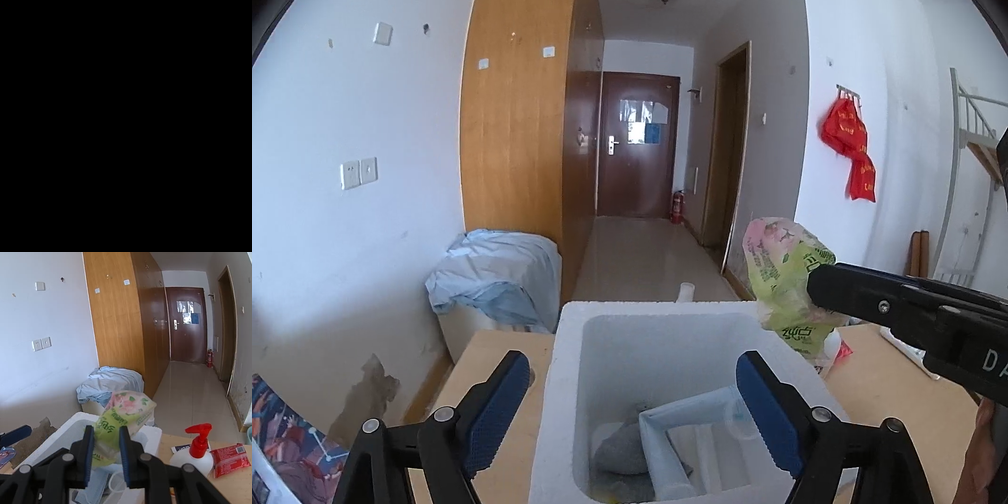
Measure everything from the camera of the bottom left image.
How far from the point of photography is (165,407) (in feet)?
6.014

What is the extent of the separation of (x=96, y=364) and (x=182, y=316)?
9.364ft

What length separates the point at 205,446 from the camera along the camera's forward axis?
0.547 feet

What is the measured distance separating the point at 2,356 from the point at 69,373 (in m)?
0.695

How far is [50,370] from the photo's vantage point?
1.117 metres

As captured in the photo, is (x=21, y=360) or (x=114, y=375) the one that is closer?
(x=21, y=360)

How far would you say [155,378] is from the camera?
2.149m

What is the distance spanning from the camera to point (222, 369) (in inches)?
94.55

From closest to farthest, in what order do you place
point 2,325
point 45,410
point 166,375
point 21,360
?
point 2,325, point 21,360, point 45,410, point 166,375

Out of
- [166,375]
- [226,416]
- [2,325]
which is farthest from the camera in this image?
[166,375]

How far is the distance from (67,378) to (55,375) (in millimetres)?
154

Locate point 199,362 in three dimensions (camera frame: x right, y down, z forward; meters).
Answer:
(2.027, -0.465, 3.589)

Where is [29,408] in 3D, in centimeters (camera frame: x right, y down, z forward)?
(-75.2, 23.3, 93.0)

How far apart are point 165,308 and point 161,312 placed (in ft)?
2.226

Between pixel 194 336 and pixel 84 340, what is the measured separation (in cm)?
304.7

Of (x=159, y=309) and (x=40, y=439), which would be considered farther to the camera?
(x=159, y=309)

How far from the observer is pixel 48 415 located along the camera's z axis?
1.102 m

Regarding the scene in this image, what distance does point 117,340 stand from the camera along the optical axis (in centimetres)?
158.5

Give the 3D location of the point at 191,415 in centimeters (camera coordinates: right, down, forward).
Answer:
(83.8, 43.9, 164.4)

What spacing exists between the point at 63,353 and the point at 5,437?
1219 mm

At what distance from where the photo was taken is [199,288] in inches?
111.39

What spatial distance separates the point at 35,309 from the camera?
0.899 meters

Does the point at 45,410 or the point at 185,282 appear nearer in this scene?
the point at 45,410
